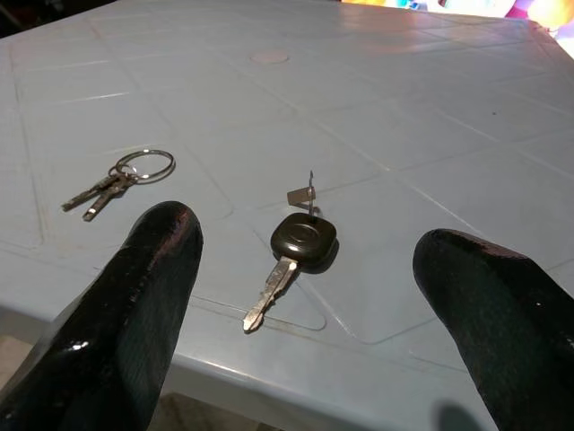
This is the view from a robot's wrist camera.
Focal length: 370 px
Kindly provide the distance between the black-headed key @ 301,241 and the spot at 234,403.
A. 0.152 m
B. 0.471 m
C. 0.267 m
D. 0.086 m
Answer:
D
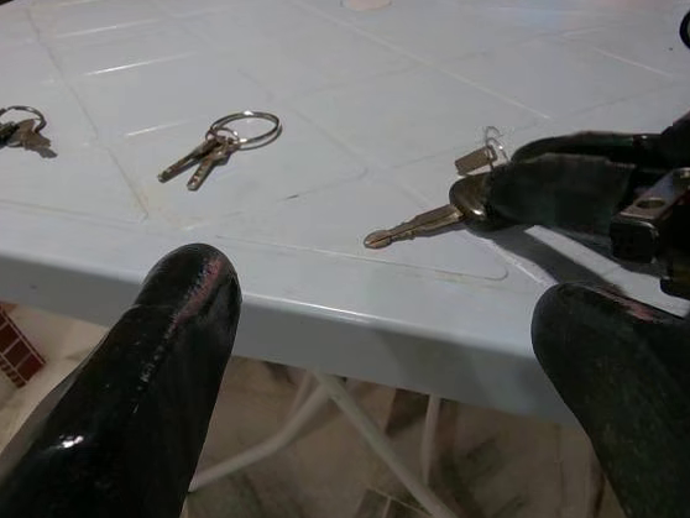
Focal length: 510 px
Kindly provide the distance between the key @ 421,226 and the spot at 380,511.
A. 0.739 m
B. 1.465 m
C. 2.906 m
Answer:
A
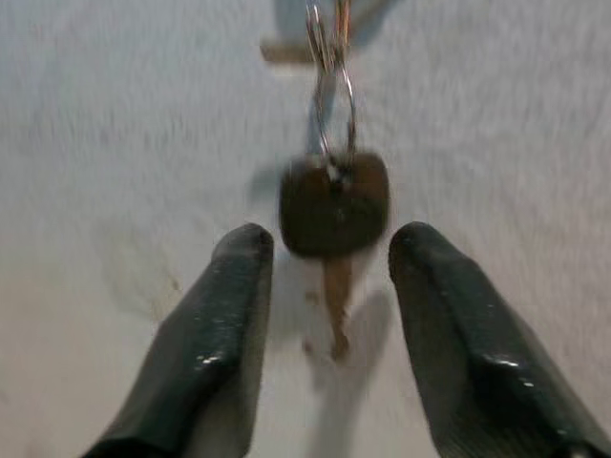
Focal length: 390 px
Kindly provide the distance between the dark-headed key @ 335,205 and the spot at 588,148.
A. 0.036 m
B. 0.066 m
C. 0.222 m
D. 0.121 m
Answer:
B
